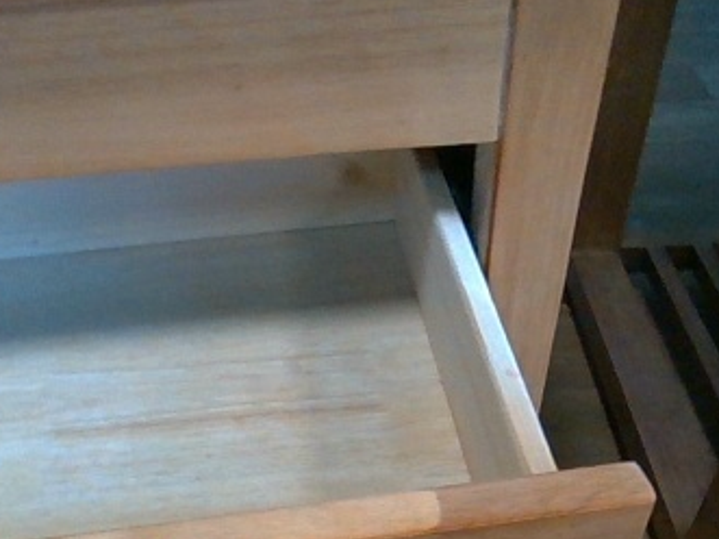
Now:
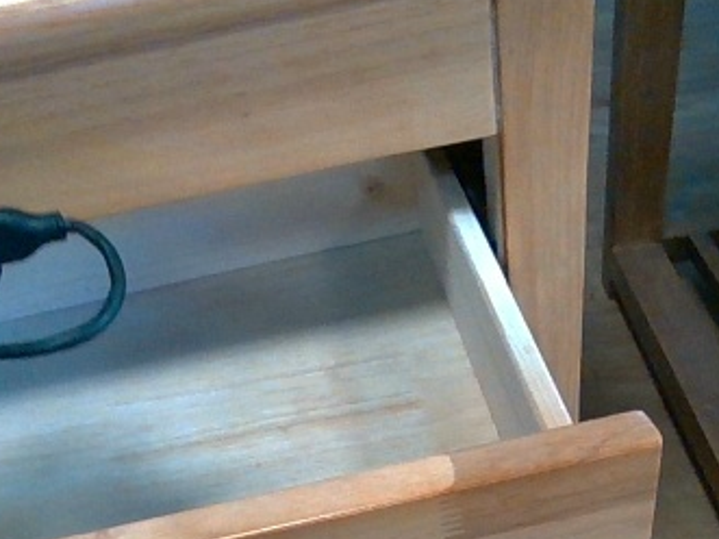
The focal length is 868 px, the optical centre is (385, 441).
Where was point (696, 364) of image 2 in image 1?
[642, 378]
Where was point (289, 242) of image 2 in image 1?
[257, 217]
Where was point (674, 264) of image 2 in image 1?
[629, 274]
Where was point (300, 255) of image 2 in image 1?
[267, 232]
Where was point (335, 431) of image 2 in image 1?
[292, 427]
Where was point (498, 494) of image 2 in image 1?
[482, 537]
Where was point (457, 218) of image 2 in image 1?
[442, 221]
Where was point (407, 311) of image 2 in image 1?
[375, 306]
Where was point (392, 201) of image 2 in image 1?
[369, 187]
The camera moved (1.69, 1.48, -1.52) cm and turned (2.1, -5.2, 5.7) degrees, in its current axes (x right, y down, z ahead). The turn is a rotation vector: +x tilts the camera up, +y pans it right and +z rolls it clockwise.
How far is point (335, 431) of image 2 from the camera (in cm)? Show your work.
In image 1: (292, 427)
Lens distortion: small
Corrected for the turn = (292, 427) rotated by (-2.1, 5.2, -5.7) degrees = (372, 464)
Disparity in x = 372 - 335 = 37 px
Pixels from centre = 372 - 385 = -13 px
Depth = (focal length * move right - pixels from centre * move ahead) / disparity = (868 * 1.69 - (-13) * (-1.52)) / 37 = (1466.92 - 19.76) / 37 = 1447.16 / 37 = 39.1 cm
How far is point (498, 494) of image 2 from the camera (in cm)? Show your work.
In image 1: (482, 537)
Lens distortion: small
Corrected for the turn = (482, 537) rotated by (-2.1, 5.2, -5.7) degrees = (574, 557)
Disparity in x = 574 - 498 = 76 px
Pixels from centre = 574 - 385 = 189 px
Depth = (focal length * move right - pixels from centre * move ahead) / disparity = (868 * 1.69 - 189 * (-1.52)) / 76 = (1466.92 - (-287.28)) / 76 = 1754.2 / 76 = 23.1 cm
